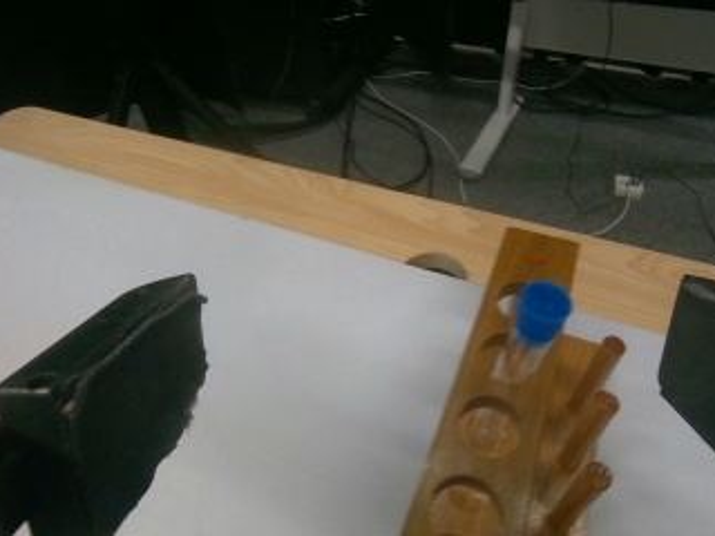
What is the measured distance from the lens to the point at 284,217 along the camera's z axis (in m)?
0.42

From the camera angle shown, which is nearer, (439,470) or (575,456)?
(439,470)

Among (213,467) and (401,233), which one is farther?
(401,233)

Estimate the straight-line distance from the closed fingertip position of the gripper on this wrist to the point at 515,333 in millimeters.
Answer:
68

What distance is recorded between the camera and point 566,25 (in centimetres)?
136.5

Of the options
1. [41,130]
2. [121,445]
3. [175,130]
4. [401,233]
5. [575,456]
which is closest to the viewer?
[121,445]

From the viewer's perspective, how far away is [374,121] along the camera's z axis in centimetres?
169.3

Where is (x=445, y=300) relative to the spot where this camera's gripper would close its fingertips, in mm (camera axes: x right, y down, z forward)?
(43, 15, 203)

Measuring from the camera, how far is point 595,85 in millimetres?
1746

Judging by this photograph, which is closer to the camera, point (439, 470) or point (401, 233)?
point (439, 470)

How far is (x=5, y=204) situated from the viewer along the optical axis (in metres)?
0.42

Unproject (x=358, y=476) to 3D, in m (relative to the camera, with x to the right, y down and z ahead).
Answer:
(0.001, 0.104, 0.242)

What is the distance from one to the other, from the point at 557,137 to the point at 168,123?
1246mm

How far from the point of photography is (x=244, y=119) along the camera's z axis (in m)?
1.59

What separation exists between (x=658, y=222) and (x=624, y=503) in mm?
1246

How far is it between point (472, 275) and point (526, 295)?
0.668 ft

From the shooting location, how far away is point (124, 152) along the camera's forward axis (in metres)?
0.51

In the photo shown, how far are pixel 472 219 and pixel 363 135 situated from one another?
1.31 meters

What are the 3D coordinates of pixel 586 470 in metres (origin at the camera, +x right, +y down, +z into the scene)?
(0.081, 0.072, 0.167)

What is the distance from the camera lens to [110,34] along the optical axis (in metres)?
1.41

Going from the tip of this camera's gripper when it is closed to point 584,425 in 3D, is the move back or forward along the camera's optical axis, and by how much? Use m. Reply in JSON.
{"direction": "forward", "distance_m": 0.080}

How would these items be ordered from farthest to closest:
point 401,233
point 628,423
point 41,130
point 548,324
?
point 41,130 > point 401,233 > point 628,423 > point 548,324

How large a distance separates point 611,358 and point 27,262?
39.4 centimetres

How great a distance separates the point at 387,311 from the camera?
1.023 ft

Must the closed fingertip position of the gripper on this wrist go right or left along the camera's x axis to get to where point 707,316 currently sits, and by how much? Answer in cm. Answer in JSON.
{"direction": "right", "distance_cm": 4.2}

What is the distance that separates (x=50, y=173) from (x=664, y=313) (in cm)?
51.9

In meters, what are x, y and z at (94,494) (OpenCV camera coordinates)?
(-0.033, 0.029, 0.062)
